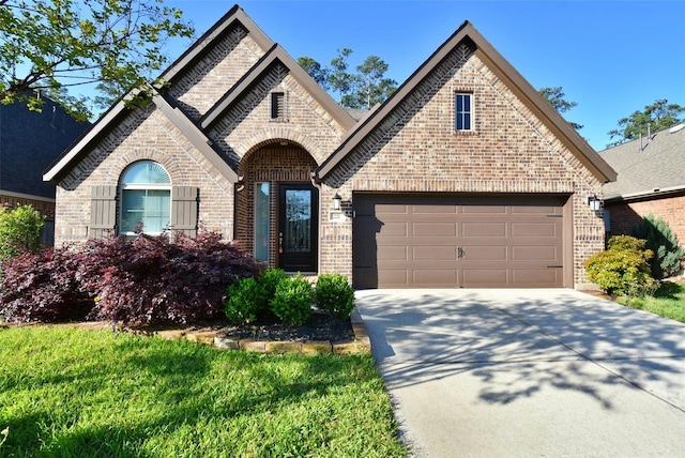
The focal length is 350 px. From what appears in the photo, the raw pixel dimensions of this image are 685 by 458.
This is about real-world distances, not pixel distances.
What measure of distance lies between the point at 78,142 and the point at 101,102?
2788 centimetres

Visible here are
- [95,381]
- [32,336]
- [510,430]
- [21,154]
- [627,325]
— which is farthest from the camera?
[21,154]

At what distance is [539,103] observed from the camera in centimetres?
873

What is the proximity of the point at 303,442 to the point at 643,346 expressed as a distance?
196 inches

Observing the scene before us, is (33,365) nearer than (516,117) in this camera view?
Yes

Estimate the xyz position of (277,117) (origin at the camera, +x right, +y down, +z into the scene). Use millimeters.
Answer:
(-1798, -3105, 9586)

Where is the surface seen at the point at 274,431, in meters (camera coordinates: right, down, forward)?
(-0.52, 1.56, 2.65)

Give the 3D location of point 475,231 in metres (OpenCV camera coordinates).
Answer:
(3.44, 0.07, 8.92)

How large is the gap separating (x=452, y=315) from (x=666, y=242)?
8023 millimetres

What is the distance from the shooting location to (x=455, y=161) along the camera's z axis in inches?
349

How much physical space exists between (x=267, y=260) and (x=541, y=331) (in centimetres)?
741

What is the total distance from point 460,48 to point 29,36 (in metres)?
8.78

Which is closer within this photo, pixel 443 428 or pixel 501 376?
pixel 443 428

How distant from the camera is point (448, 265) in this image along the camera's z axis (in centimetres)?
884

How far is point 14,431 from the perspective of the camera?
8.65 ft

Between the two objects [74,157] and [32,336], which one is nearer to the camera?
[32,336]

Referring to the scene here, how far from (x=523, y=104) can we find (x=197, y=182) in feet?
28.1

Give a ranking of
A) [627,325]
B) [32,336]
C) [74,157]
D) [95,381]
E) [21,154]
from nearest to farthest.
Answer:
1. [95,381]
2. [32,336]
3. [627,325]
4. [74,157]
5. [21,154]

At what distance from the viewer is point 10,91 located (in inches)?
153

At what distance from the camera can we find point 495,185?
28.9 feet

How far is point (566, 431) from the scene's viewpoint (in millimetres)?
2807

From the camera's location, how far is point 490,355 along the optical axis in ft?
14.4

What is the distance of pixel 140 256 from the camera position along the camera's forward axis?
4.82 meters
